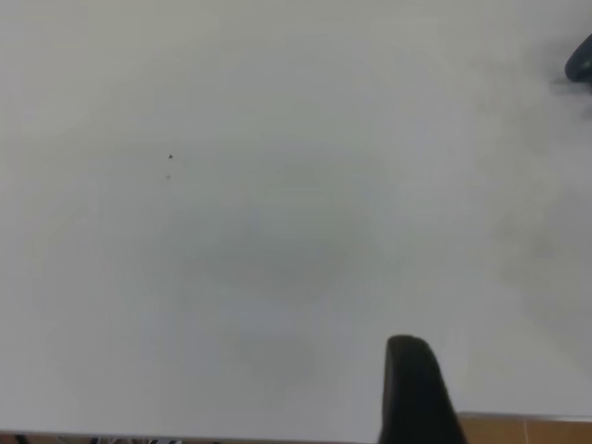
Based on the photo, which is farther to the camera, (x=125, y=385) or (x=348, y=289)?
(x=348, y=289)

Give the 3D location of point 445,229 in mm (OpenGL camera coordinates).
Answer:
(127, -7, -537)

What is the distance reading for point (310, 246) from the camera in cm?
52.8

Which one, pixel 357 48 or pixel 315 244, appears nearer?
pixel 315 244

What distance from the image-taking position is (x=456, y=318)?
1.647ft

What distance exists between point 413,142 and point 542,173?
11.5 centimetres

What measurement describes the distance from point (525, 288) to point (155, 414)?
0.308 metres

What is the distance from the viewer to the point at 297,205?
54.5 cm

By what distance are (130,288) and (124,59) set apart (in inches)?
9.33

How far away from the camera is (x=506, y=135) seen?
1.908ft

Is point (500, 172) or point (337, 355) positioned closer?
point (337, 355)

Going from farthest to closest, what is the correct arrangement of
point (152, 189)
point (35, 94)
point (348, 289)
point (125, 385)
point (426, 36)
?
point (426, 36) > point (35, 94) > point (152, 189) > point (348, 289) > point (125, 385)

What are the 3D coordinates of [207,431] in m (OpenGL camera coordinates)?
(-0.065, -0.153, -0.459)

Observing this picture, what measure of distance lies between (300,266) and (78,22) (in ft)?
1.114

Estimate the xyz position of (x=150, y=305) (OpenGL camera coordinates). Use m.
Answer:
(-0.116, -0.067, -0.501)

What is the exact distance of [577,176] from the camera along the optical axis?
563 millimetres

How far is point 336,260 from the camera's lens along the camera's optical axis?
52.2cm

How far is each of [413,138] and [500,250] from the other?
0.421 feet

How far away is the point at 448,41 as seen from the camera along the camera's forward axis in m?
0.630

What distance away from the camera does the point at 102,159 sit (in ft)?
1.840

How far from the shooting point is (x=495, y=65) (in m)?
0.617

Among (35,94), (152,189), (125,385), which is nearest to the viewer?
(125,385)

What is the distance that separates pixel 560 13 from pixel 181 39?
381 mm
